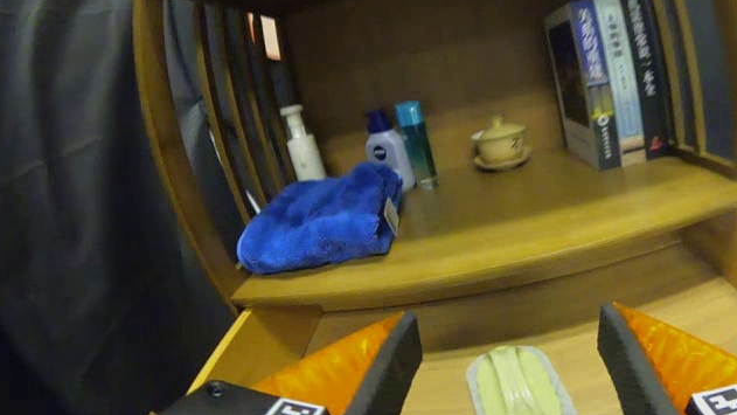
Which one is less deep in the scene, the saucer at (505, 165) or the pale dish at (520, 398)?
The pale dish.

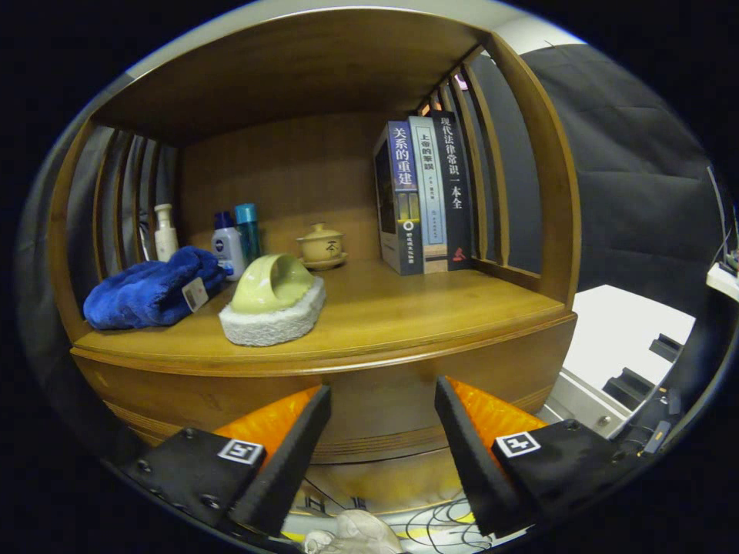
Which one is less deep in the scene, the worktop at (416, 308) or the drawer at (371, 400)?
The drawer.

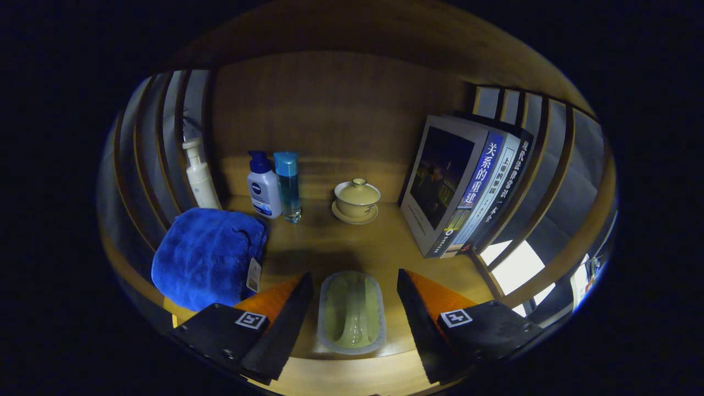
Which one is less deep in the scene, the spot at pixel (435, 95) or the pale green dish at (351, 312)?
The pale green dish at (351, 312).

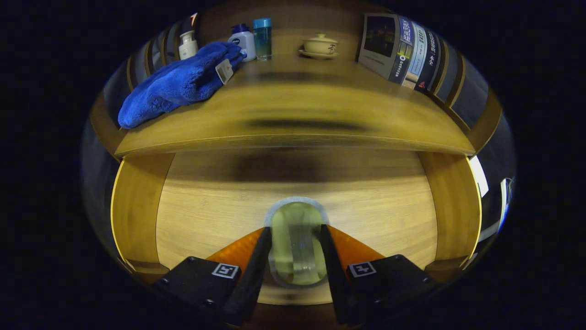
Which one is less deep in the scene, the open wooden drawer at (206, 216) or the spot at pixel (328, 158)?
The open wooden drawer at (206, 216).

